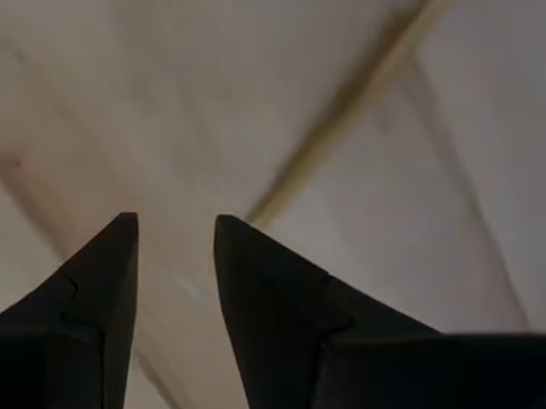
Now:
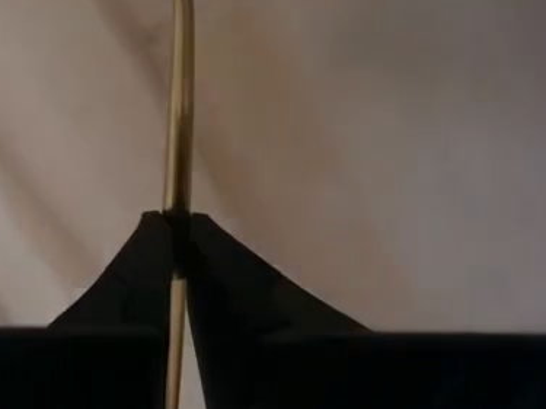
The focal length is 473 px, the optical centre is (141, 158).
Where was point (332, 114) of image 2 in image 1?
[188, 213]
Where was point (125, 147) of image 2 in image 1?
[2, 259]
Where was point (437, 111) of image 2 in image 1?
[267, 204]
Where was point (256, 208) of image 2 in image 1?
hidden
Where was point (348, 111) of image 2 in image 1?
[201, 210]
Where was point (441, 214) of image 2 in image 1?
hidden
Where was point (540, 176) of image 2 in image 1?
[342, 246]
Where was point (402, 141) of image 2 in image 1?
hidden
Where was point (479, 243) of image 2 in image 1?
hidden
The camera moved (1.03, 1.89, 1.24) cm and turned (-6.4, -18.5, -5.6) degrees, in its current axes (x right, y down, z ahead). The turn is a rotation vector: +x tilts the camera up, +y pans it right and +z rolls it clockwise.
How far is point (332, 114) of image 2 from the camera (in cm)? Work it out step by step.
In image 1: (188, 213)
Lens distortion: small
Corrected for the turn = (188, 213) rotated by (6.4, 18.5, 5.6) degrees = (349, 175)
Parallax in y = 175 - 114 = 61 px
Pixels from centre = 175 - 158 = 17 px
Depth = (focal length * move down - pixels from centre * move ahead) / parallax = (473 * 1.89 - 17 * 1.24) / 61 = (893.97 - 21.08) / 61 = 872.89 / 61 = 14.3 cm
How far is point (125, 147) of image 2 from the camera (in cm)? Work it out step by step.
In image 1: (2, 259)
Lens distortion: small
Corrected for the turn = (2, 259) rotated by (6.4, 18.5, 5.6) degrees = (153, 196)
Parallax in y = 196 - 147 = 49 px
Pixels from centre = 196 - 158 = 38 px
Depth = (focal length * move down - pixels from centre * move ahead) / parallax = (473 * 1.89 - 38 * 1.24) / 49 = (893.97 - 47.12) / 49 = 846.85 / 49 = 17.3 cm
